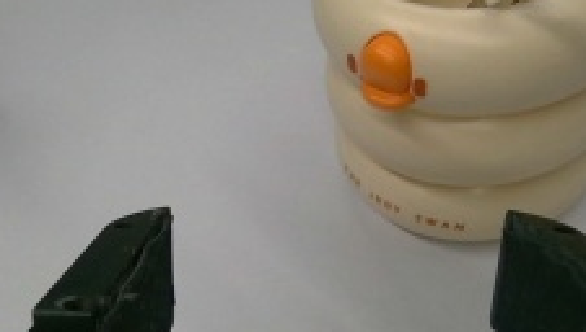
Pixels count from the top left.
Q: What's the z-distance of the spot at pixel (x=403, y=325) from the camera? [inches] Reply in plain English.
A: The distance between the lens and the spot at pixel (x=403, y=325) is 7.8in.
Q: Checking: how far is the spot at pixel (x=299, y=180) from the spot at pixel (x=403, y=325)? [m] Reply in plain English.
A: distance from the spot at pixel (x=299, y=180) to the spot at pixel (x=403, y=325) is roughly 0.082m
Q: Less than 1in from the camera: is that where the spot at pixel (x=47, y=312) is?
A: no
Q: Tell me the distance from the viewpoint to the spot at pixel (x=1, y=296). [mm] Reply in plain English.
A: Relative to the camera, the spot at pixel (x=1, y=296) sits at a depth of 243mm.
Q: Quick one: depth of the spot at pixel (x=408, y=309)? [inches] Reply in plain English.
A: From where the picture was taken, the spot at pixel (x=408, y=309) is about 7.9in away.
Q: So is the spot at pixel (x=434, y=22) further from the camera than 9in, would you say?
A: no
